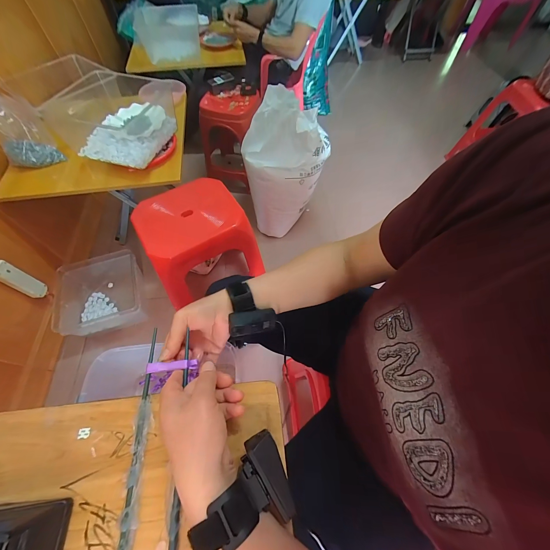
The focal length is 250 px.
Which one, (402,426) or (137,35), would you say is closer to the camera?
(402,426)

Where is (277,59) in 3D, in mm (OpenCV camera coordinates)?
(14, -1188, 1387)

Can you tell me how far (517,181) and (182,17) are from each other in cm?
194.0

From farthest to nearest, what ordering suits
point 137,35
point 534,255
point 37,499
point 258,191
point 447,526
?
point 137,35
point 258,191
point 37,499
point 447,526
point 534,255

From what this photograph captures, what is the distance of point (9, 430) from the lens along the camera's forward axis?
0.966 ft

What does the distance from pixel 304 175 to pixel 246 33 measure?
1070 mm

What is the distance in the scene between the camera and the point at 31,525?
0.230 metres

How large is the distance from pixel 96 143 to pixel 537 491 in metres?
1.179

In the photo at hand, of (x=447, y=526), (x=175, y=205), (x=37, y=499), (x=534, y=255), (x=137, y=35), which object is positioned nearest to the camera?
(x=534, y=255)

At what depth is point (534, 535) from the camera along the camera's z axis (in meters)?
0.152

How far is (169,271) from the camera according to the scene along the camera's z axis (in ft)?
2.447

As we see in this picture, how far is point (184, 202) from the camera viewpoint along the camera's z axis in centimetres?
78.7

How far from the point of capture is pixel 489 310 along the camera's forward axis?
0.608 ft

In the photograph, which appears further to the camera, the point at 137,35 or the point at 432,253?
the point at 137,35

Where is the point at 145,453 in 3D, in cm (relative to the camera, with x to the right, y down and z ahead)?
(-14.5, 20.0, 28.2)

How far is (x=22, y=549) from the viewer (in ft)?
0.711

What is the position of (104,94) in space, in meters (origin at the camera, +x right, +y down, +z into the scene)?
(-0.640, -0.676, 0.942)

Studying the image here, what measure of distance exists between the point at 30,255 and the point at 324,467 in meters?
1.190

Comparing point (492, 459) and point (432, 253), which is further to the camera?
point (432, 253)

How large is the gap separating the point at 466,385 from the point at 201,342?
0.330m

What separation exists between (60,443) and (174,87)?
4.308 feet

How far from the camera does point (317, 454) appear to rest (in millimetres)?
433

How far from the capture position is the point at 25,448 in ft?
0.939
